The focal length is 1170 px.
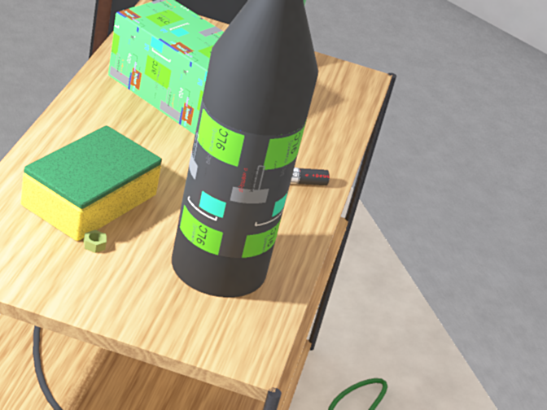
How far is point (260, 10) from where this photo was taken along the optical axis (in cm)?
77.3

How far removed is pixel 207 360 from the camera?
83.3 centimetres

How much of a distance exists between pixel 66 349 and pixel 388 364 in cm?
50.8

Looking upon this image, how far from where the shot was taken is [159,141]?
104.0 cm

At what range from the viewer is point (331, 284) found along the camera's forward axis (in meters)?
1.389

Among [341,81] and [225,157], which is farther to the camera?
[341,81]

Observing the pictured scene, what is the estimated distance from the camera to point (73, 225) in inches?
35.46

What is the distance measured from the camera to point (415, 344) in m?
1.501

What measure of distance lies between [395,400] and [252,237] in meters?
0.613

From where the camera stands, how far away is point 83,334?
0.837 meters

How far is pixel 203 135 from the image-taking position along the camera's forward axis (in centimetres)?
82.5

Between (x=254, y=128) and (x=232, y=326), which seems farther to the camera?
(x=232, y=326)

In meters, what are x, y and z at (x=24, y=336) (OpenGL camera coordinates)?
(-0.230, -0.121, -1.087)

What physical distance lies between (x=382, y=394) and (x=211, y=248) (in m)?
0.602

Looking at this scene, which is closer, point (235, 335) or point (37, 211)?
point (235, 335)

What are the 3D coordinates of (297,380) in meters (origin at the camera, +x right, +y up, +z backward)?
(0.028, -0.208, -1.390)

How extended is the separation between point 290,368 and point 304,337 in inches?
1.95
